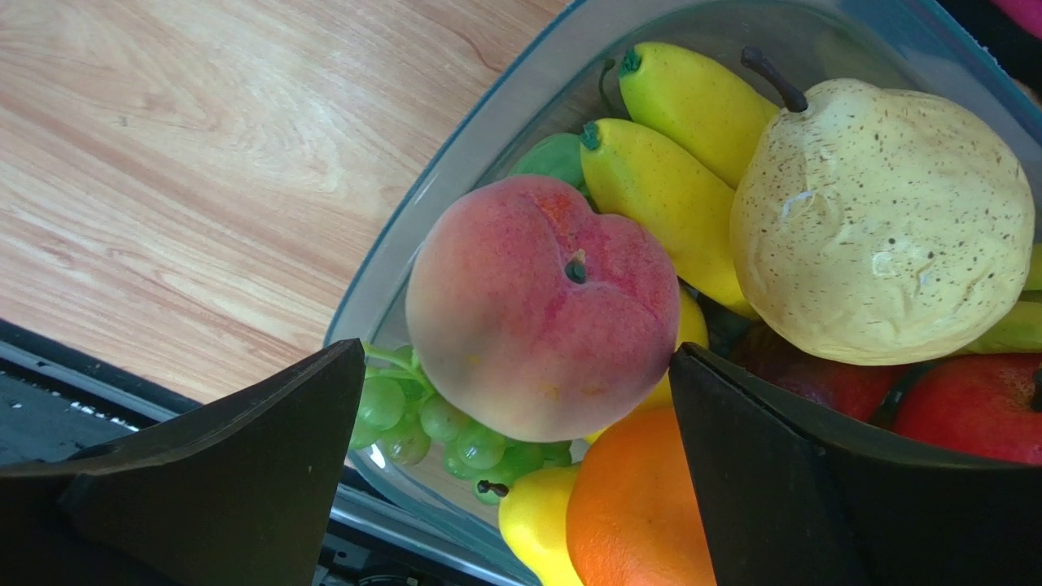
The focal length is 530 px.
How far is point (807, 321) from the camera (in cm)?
14.4
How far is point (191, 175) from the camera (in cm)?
24.5
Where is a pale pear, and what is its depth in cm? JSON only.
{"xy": [884, 208], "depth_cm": 12.3}
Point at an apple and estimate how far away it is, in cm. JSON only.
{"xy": [848, 387], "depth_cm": 17.3}
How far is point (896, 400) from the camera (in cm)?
17.7
